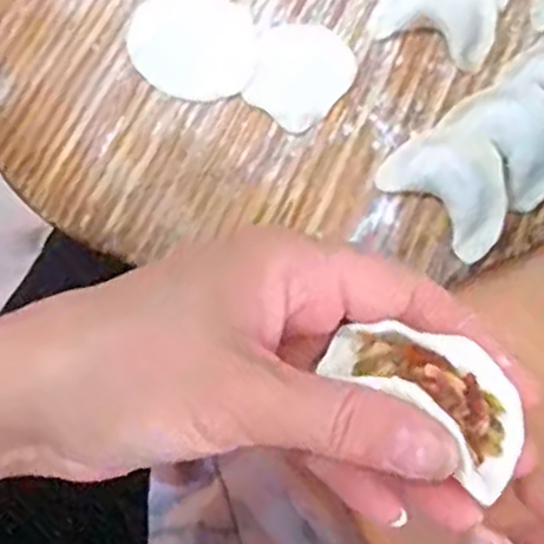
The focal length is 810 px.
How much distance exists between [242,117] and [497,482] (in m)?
0.201

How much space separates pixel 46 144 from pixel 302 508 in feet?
2.408

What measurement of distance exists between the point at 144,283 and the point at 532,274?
0.208 meters

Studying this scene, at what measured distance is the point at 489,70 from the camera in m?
0.371

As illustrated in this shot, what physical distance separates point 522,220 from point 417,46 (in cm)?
9.6

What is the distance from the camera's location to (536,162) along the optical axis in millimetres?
343

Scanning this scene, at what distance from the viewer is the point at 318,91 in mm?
369

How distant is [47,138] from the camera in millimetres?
362

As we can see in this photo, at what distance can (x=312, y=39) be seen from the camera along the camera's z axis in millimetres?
380

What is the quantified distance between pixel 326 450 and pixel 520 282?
0.601 ft

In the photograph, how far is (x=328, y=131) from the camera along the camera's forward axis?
36.4 cm

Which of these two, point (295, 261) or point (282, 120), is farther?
point (282, 120)

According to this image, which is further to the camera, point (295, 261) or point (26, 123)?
point (26, 123)

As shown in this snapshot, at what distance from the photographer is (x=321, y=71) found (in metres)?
0.373

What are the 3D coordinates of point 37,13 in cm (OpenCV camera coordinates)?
(-11.1, -12.3, 38.3)

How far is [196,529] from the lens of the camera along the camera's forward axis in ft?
3.265

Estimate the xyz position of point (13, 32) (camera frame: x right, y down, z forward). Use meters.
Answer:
(-0.121, -0.112, 0.379)

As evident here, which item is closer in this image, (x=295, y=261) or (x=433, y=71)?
(x=295, y=261)

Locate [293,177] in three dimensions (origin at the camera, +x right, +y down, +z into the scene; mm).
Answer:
(10, -42, 358)

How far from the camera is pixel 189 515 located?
3.259ft

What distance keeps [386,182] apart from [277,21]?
98 mm
